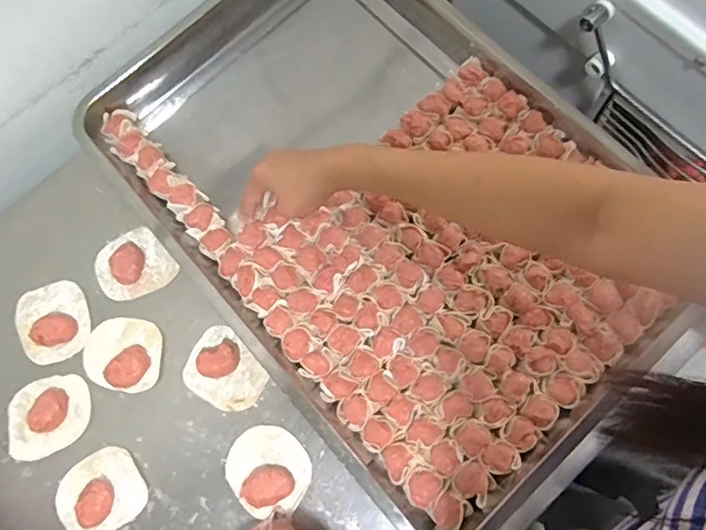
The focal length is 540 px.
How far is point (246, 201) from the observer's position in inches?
21.09

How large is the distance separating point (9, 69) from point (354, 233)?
40.3 centimetres

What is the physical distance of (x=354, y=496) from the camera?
1.692 ft

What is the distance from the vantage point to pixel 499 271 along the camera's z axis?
0.510 m

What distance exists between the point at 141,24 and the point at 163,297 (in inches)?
12.37

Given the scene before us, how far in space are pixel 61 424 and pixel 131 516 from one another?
0.115m

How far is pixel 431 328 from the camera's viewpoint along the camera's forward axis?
51.2cm

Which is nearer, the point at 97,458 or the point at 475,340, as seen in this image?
the point at 475,340

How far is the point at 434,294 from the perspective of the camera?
1.694ft

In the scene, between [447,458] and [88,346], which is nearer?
[447,458]

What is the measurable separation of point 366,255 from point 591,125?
0.256 m

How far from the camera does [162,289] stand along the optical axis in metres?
0.587

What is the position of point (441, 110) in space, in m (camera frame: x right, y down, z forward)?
(0.095, -0.165, 0.561)

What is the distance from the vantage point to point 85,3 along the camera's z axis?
58.2 cm

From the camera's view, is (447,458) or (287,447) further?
(287,447)

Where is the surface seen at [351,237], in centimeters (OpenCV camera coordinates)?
(0.0, -2.8, 54.5)

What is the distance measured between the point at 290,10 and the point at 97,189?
0.309 metres

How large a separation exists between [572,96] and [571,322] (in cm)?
36.9

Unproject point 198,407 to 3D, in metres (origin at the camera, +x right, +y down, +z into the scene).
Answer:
(-0.150, 0.139, 0.552)

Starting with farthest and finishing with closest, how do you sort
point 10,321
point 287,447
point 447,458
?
point 10,321
point 287,447
point 447,458

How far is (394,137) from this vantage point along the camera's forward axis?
21.81 inches

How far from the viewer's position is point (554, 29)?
64.7cm

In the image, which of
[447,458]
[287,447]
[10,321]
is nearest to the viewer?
[447,458]
